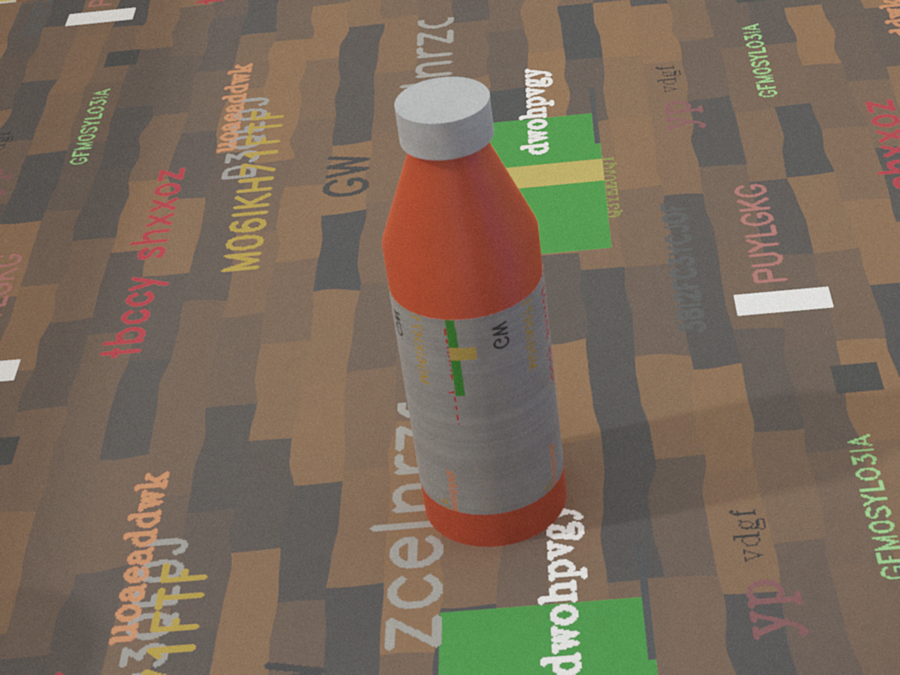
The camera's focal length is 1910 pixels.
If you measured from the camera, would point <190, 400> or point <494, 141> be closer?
From the camera's viewpoint, the closer of point <190, 400> and point <494, 141> is point <190, 400>.

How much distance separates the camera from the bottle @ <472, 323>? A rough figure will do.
The bottle @ <472, 323> lies at roughly 615 mm from the camera.

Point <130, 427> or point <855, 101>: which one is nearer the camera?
Comparing how far point <130, 427> and point <855, 101> are from the camera, the nearer is point <130, 427>.

